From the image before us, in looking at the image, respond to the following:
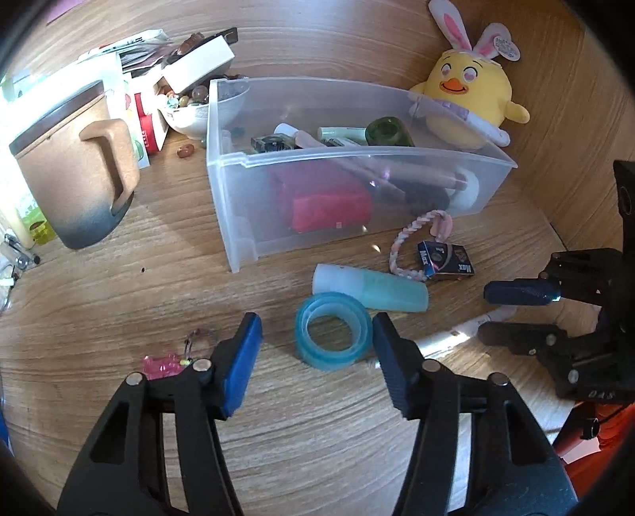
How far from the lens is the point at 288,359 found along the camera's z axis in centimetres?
11.8

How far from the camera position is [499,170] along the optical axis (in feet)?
0.534

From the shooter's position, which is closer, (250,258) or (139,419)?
(139,419)

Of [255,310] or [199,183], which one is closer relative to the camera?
[255,310]

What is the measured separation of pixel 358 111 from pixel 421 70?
0.226m

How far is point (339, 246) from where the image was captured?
0.551 ft

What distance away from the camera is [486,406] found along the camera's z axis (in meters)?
0.051

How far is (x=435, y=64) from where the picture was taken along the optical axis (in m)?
0.276

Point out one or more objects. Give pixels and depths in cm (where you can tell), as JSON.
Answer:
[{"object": "pink keyring charm", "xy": [167, 363]}, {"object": "brown mug", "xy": [76, 167]}, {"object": "white pen", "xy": [460, 330], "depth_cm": 13.5}, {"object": "small dark blue box", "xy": [447, 258], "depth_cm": 15.9}, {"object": "blue tape roll", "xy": [333, 332], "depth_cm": 13.0}, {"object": "teal tube", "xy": [373, 288], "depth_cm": 13.5}]

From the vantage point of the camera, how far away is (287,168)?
100 millimetres

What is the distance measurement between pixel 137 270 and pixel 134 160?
7.3cm

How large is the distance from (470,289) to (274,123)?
24.1cm

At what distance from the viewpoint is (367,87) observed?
0.719 ft

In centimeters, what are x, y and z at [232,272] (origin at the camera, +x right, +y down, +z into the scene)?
(-5.2, 1.0, 14.3)

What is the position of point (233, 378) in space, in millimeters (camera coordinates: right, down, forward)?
(-28, 41, 72)

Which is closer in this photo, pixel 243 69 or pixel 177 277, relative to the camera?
pixel 177 277

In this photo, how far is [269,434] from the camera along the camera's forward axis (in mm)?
92

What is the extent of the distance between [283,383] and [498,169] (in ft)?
0.759
